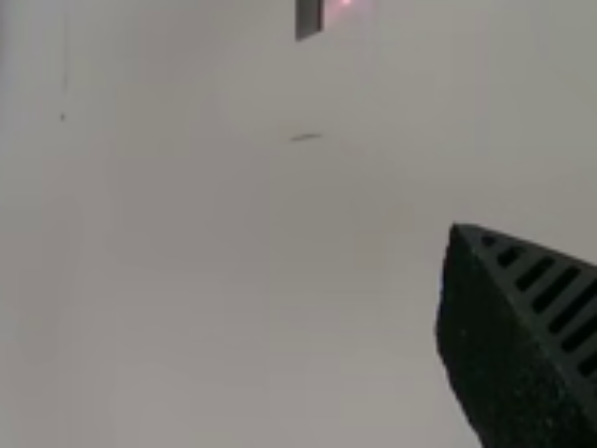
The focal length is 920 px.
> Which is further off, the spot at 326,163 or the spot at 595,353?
The farther one is the spot at 326,163.
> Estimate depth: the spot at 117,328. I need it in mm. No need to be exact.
597 millimeters.
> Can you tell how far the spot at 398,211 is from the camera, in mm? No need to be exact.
The depth is 491 millimeters.
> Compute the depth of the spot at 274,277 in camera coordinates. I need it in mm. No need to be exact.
Close to 528 millimeters.
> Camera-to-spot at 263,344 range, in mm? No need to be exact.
I'd say 516 millimeters.
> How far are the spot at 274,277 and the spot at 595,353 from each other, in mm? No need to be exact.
roughly 438 millimeters
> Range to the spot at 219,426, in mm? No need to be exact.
516 millimeters, roughly.
